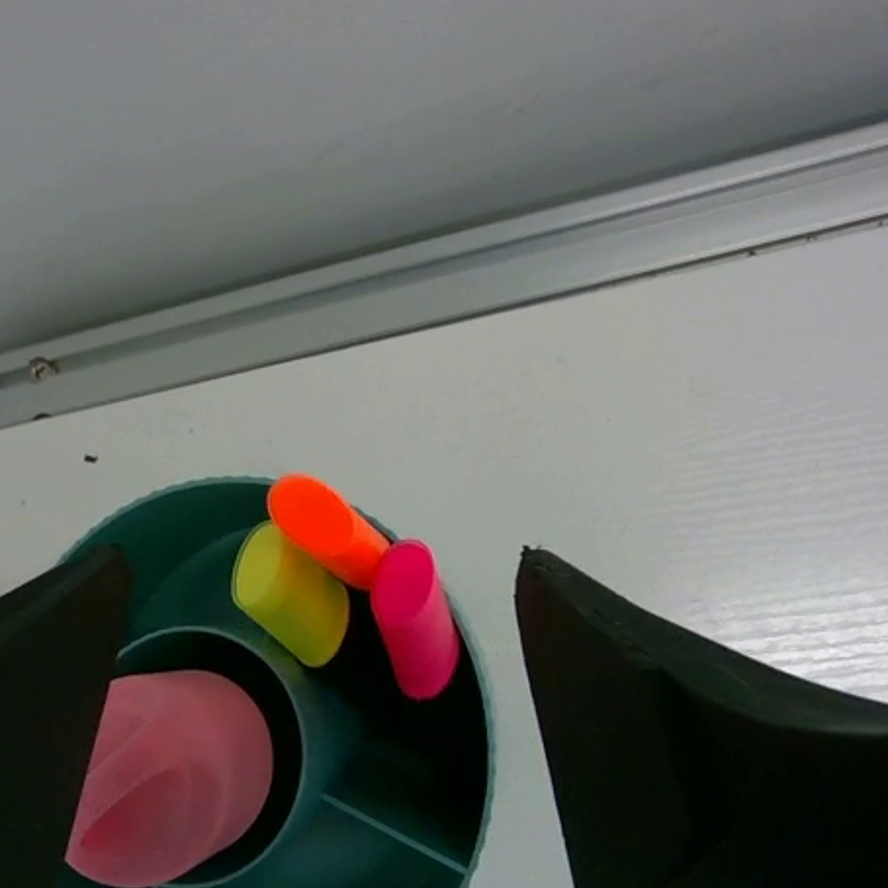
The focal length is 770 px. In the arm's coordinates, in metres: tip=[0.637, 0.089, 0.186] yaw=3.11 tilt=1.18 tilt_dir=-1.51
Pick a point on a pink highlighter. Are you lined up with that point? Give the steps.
Pink highlighter: pixel (409, 597)
Going straight down, the gripper lands at: (364, 594)
Offset right in the image ≈ 0.011 m
Offset up in the image ≈ -0.002 m
Image right, in the arm's axes = (cos(yaw), sin(yaw)) = (cos(3.11), sin(3.11)) = (-1.000, 0.032)
Image up, in the arm's axes = (-sin(yaw), cos(yaw)) = (-0.032, -1.000)
Move = offset right × image right + offset up × image up = 0.011 × (-1.000, 0.032) + (-0.002) × (-0.032, -1.000) = (-0.011, 0.002) m
New position = tip + move = (0.637, 0.089) + (-0.011, 0.002) = (0.626, 0.091) m
Length of the move = √((-0.011)² + 0.002²) = 0.011 m
Lined up (within 0.02 m)? 0.011 < 0.02, so yes
